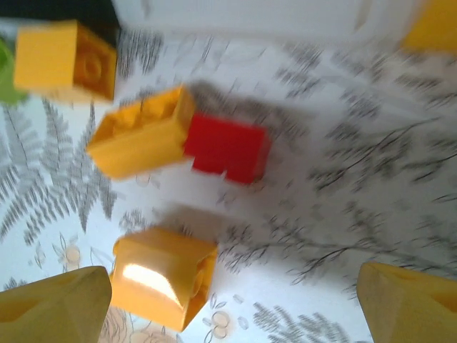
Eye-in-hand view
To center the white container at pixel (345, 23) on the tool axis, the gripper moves 1.6 in to the right and 3.1 in up.
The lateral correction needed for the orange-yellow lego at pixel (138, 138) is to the left.
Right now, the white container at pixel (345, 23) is 3.9 in from the gripper tips.
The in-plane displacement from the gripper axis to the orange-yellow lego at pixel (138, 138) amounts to 1.6 in to the left and 1.3 in up.
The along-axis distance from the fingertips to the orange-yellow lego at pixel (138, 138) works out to 1.9 in.
